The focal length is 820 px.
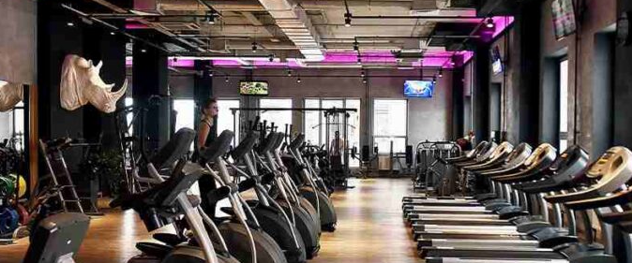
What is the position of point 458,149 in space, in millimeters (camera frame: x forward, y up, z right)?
(13940, -306, 2443)

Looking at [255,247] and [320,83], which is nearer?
[255,247]

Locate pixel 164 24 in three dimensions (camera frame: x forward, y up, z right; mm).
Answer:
(13694, 1757, -2482)

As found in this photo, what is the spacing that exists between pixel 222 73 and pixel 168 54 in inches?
220

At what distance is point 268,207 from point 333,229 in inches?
111

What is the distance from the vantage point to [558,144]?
10823 mm

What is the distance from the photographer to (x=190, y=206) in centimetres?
351

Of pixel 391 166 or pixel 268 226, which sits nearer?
pixel 268 226

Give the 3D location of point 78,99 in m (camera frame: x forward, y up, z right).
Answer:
(12.05, 0.46, -3.41)

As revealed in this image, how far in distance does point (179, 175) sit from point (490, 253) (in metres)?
3.35

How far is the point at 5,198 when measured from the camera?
817 cm

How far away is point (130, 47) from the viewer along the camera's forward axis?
17.3 m

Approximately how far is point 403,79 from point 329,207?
13.2 m

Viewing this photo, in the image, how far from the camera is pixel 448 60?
20.4 m

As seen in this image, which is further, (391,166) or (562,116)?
(391,166)

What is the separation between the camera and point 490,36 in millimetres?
15022

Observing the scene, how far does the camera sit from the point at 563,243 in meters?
6.06

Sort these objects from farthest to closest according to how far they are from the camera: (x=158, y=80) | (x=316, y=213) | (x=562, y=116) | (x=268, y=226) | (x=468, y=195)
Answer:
(x=158, y=80), (x=468, y=195), (x=562, y=116), (x=316, y=213), (x=268, y=226)

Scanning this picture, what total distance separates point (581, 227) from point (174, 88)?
50.8 feet

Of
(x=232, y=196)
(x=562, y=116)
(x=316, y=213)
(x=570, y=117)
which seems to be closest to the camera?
(x=232, y=196)

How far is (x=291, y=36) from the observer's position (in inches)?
532

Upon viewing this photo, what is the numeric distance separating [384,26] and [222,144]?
35.1ft

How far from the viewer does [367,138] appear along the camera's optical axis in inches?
873
